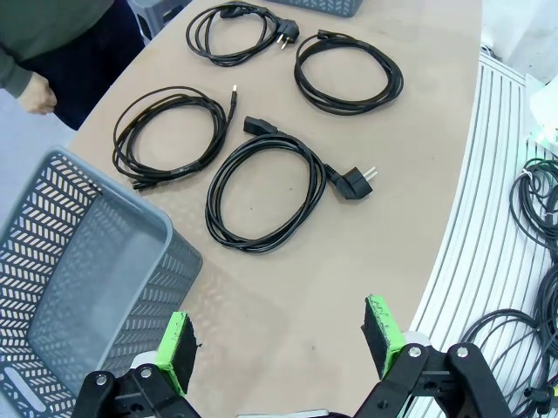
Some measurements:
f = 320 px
closer one? the spot at pixel (280, 229) / the spot at pixel (520, 78)
=> The spot at pixel (280, 229)
Is the spot at pixel (336, 93) more distant from the camera than 31 inches? True or false?
=> False
I'd like to know which is nearer the camera: the spot at pixel (497, 400) or the spot at pixel (299, 338).
=> The spot at pixel (497, 400)
What is the depth value of the spot at pixel (48, 271)?
=> 14.6 inches
